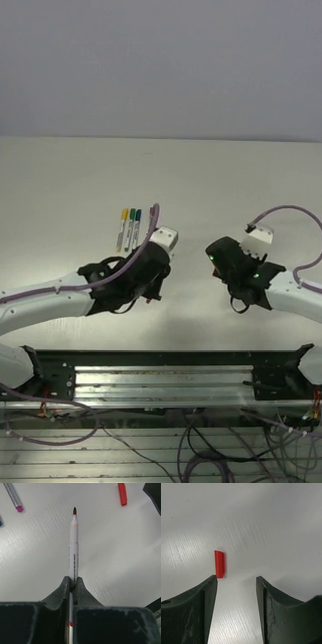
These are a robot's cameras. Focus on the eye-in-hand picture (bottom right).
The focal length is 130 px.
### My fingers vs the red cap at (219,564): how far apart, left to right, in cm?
3.0cm to the left

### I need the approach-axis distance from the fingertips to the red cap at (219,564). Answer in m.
0.041m

